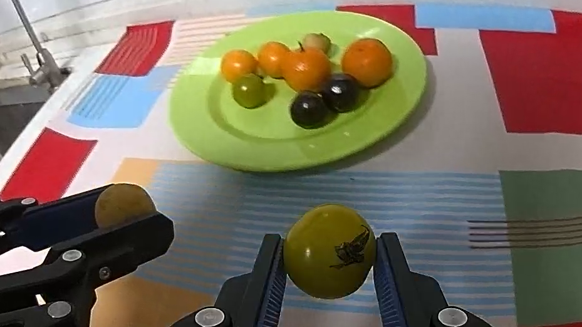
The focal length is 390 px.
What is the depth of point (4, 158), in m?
0.332
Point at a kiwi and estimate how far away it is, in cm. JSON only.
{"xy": [123, 202], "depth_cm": 13.7}
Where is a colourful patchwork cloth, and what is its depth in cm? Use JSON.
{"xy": [574, 99], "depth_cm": 28.3}
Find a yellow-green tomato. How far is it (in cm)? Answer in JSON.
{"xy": [329, 250], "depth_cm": 10.6}
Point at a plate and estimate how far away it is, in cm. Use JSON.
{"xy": [198, 136], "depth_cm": 28.0}
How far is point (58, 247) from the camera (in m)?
0.101
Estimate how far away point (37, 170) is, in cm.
29.5
